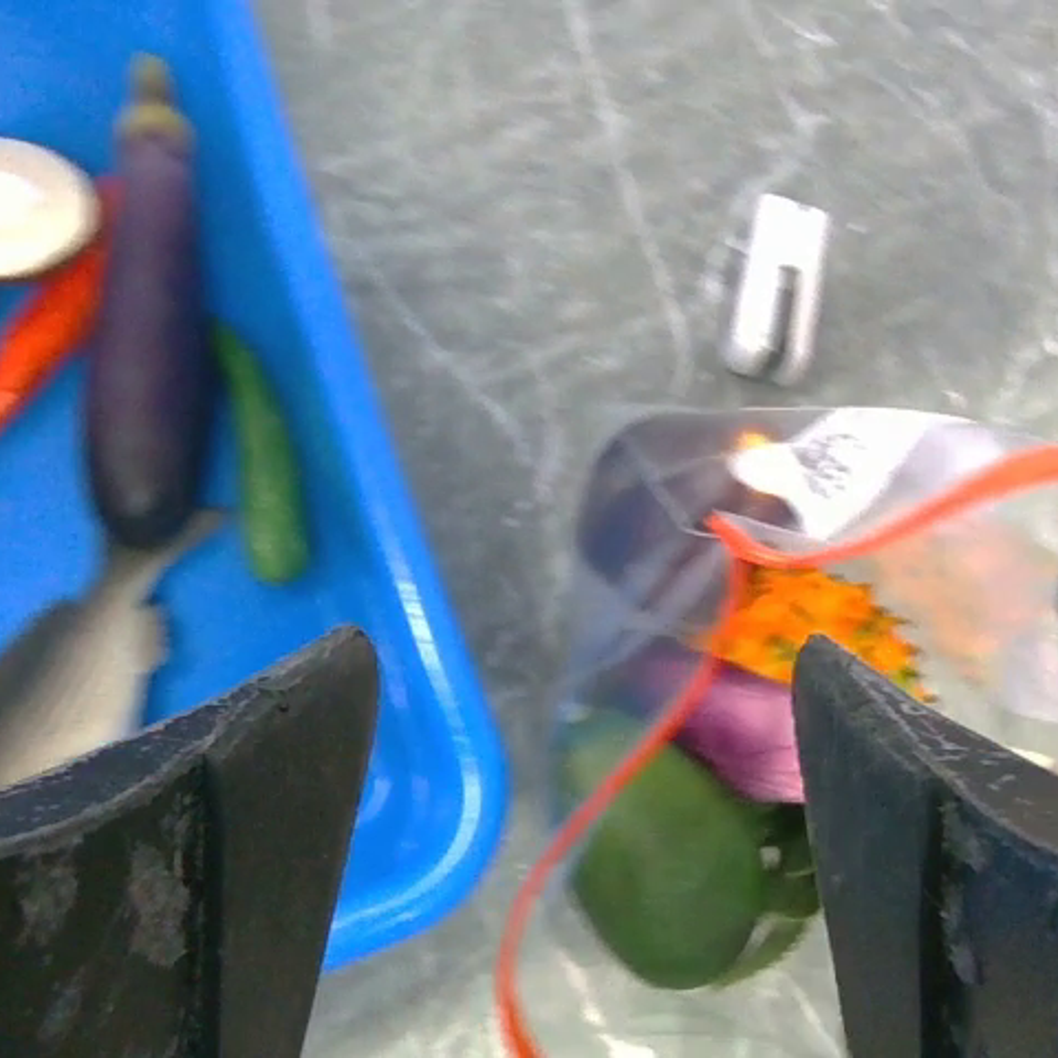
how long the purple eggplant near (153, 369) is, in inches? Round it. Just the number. 7
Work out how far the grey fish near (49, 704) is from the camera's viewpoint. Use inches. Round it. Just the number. 14
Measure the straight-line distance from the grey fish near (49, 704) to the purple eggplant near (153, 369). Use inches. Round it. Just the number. 5
